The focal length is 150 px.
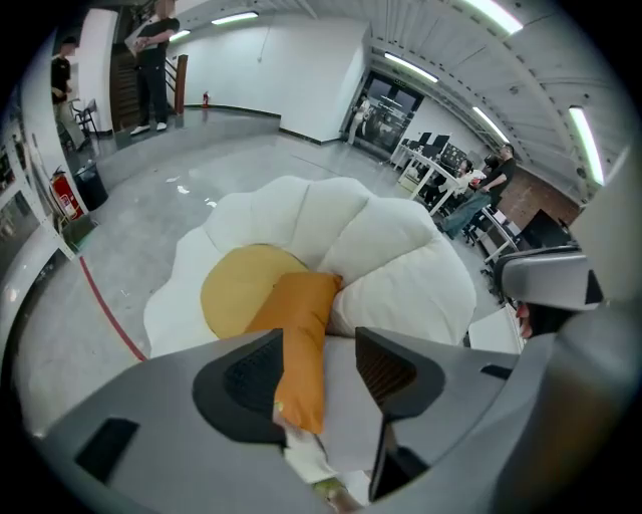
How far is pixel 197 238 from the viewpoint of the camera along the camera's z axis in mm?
436

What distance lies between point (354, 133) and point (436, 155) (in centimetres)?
271.4

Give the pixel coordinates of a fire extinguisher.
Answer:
(62, 196)

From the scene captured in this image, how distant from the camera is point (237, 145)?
5.380 feet

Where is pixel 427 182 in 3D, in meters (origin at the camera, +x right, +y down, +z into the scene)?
(2.304, -1.630, 2.706)

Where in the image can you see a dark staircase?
(124, 90)

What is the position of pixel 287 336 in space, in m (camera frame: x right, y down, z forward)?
(-0.055, 0.127, 0.222)

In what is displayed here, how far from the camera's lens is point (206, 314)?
1.097 feet

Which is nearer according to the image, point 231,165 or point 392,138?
point 231,165

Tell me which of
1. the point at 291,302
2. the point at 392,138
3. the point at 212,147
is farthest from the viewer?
the point at 392,138

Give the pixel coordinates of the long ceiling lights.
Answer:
[587, 140]

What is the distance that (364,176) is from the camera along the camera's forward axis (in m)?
2.27

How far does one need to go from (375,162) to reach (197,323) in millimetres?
4518

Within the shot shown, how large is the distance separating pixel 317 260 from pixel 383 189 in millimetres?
2215

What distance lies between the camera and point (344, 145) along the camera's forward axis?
3605 mm

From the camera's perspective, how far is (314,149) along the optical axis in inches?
95.76

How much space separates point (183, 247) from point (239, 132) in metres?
2.50

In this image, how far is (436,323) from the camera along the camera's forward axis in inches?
8.11

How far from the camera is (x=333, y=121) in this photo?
278.6 centimetres

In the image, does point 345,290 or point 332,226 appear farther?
point 332,226
